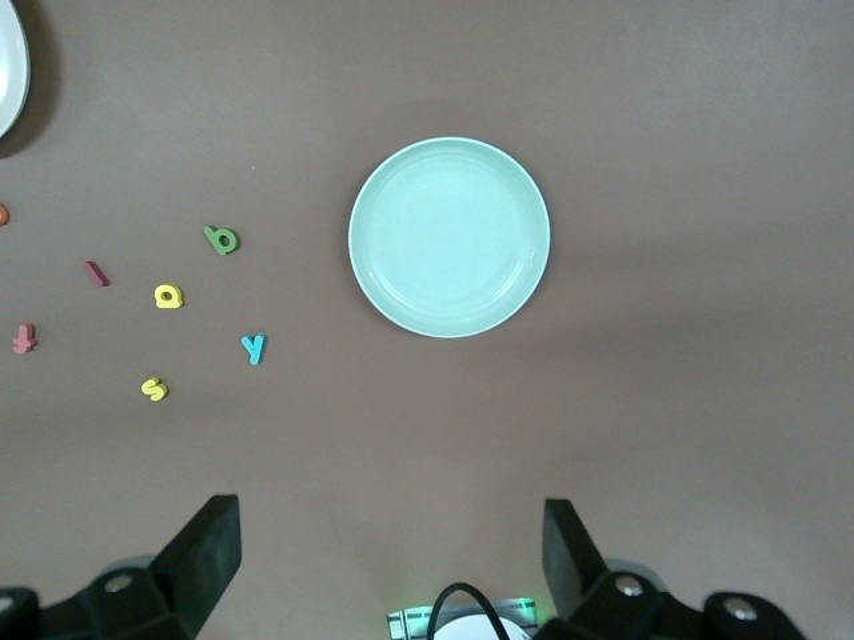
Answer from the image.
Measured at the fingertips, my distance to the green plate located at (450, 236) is 40 centimetres.
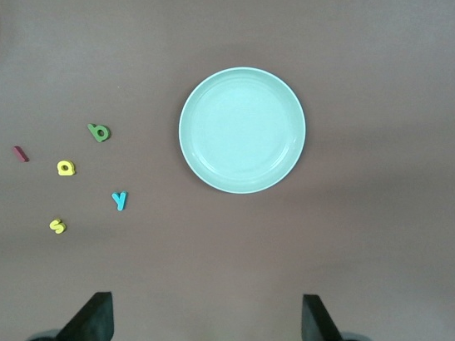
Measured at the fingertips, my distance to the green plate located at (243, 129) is 39 centimetres.
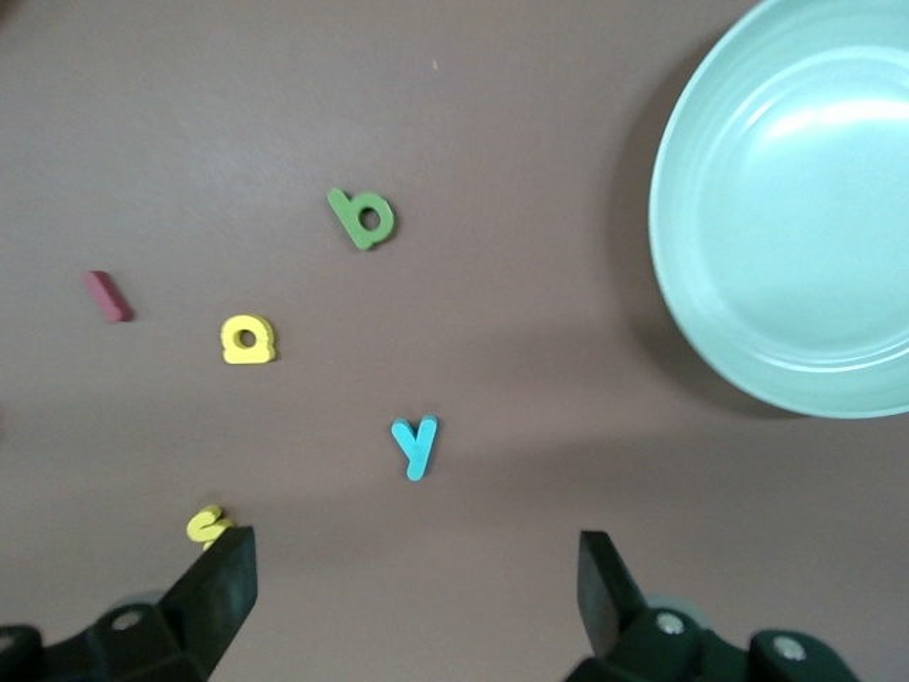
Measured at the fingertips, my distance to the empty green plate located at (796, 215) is 23 centimetres.
